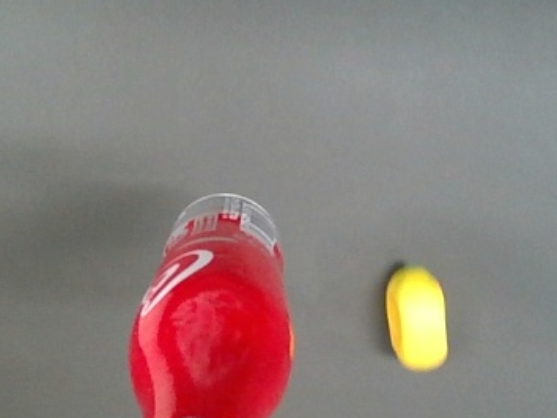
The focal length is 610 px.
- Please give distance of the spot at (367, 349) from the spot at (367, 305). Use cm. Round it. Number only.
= 4
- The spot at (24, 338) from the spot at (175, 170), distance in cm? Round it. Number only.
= 21
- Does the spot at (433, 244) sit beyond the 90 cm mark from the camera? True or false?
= False
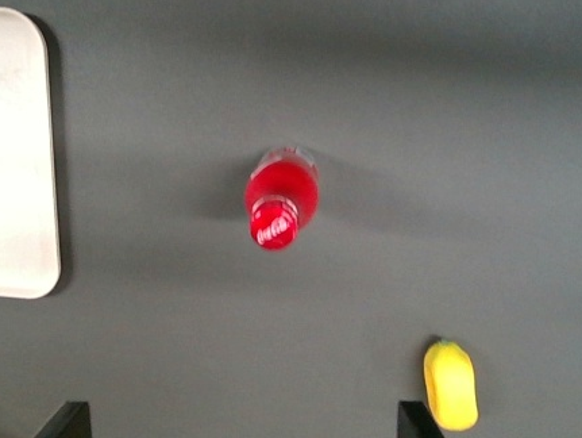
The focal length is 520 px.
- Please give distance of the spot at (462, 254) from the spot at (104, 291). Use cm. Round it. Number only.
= 34
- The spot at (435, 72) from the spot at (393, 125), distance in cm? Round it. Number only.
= 5
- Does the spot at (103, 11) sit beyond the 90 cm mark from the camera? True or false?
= False
